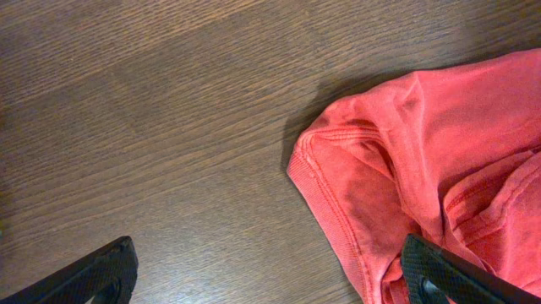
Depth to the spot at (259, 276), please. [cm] ~23.1 cm
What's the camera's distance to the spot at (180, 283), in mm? ~232 mm
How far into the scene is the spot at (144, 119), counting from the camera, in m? ~0.208 m
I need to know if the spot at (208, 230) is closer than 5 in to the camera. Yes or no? no
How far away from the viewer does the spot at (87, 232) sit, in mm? ~223 mm
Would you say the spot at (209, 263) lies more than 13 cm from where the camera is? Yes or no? yes
